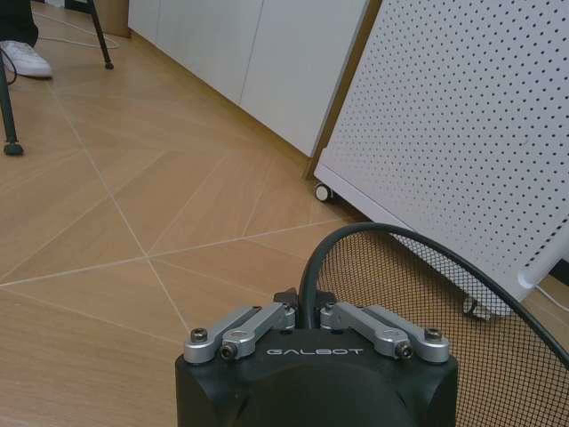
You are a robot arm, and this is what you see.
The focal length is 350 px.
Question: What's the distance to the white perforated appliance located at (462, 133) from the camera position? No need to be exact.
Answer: approx. 0.67 m

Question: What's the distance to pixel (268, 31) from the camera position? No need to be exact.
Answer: approx. 1.08 m

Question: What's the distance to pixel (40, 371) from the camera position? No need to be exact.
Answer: approx. 0.40 m

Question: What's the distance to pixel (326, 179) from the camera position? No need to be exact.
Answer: approx. 0.95 m

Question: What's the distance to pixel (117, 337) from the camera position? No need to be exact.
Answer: approx. 0.46 m

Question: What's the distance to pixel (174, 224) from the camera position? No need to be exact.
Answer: approx. 0.71 m

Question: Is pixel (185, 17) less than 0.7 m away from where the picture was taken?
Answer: no

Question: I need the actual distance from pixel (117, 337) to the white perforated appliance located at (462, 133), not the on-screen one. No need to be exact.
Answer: approx. 0.68 m

